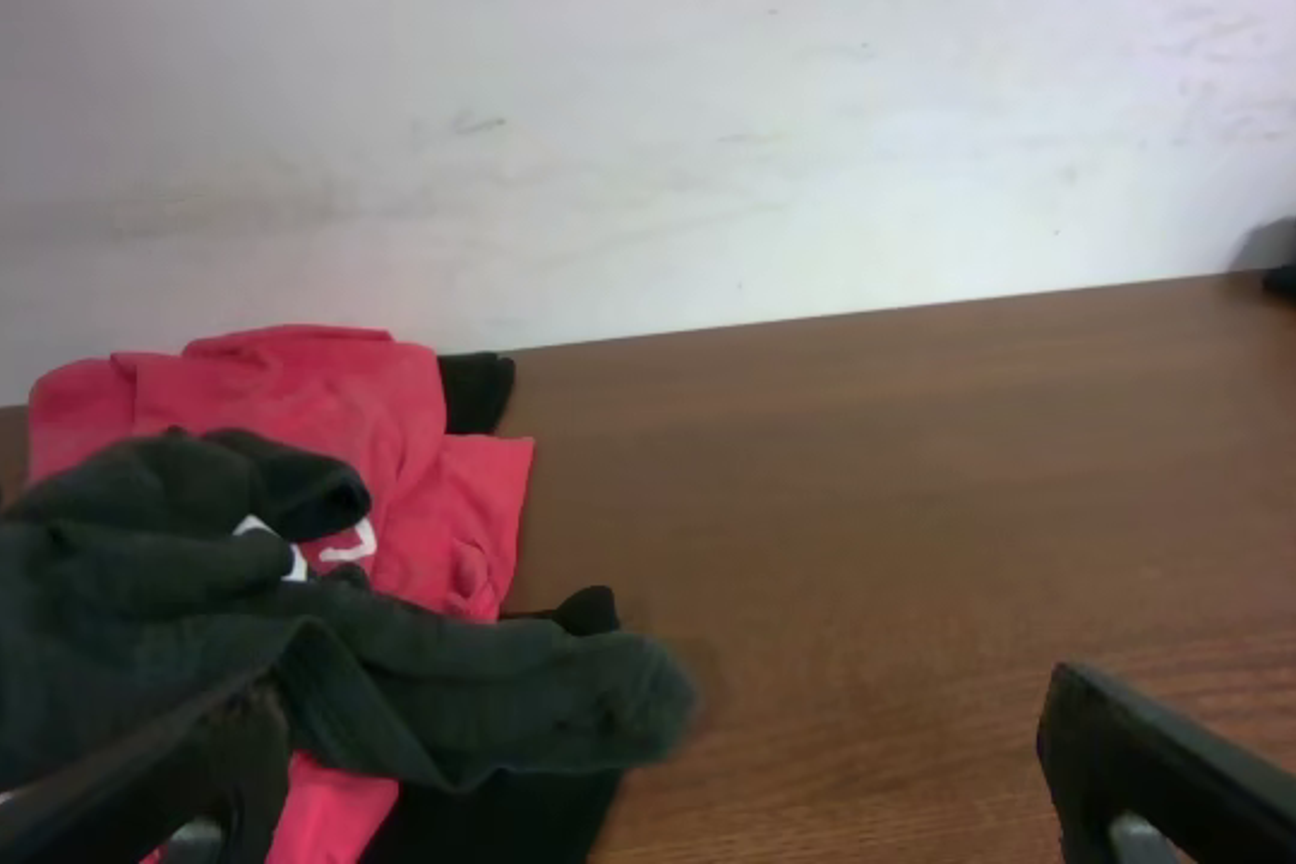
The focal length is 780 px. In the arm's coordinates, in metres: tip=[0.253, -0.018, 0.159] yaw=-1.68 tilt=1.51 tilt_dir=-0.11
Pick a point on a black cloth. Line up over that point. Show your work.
Black cloth: at (87, 601)
Going straight down, the gripper lands: below the image
Gap right in the image ~ -0.183 m
Gap up in the image ~ 0.114 m
Image right, in the arm's axes = (cos(yaw), sin(yaw)) = (cos(-1.68), sin(-1.68)) = (-0.109, -0.994)
Image up, in the arm's axes = (-sin(yaw), cos(yaw)) = (0.994, -0.109)
Move = gap right * image right + gap up * image up = -0.183 * (-0.109, -0.994) + 0.114 * (0.994, -0.109) = (0.133, 0.169) m
New position = tip + move = (0.253, -0.018) + (0.133, 0.169) = (0.386, 0.151) m
Length of the move = sqrt(0.133**2 + 0.169**2) = 0.215 m
Lined up before the move (within 0.02 m)? 0.215 >= 0.02, so no
